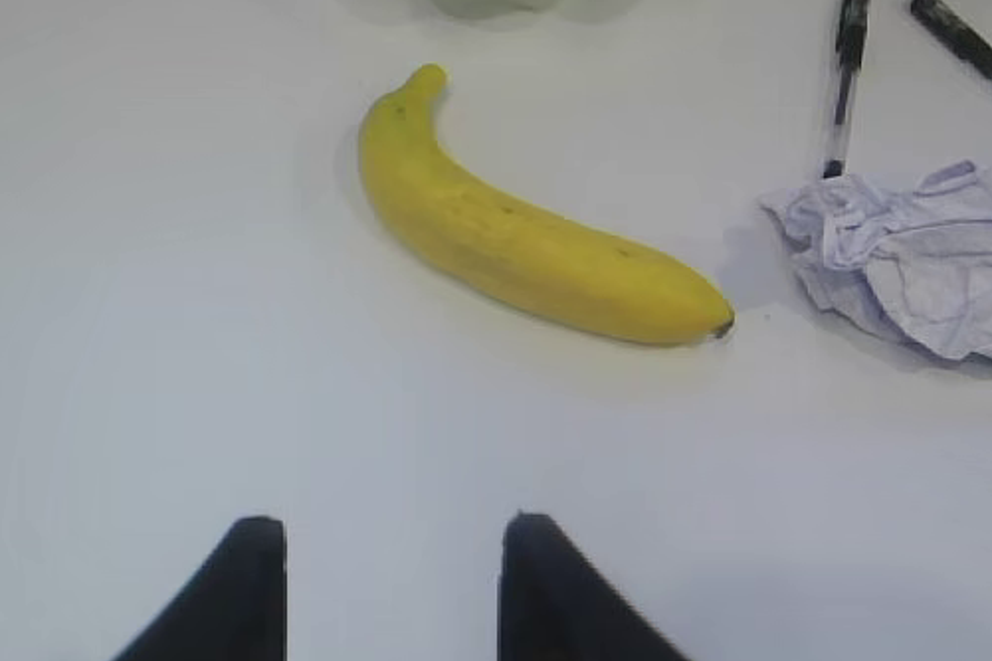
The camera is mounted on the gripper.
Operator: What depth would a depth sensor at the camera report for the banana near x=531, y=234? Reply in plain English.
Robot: 393 mm.
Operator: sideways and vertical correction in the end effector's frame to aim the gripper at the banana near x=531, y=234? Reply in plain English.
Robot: Go 58 mm right and 32 mm down.
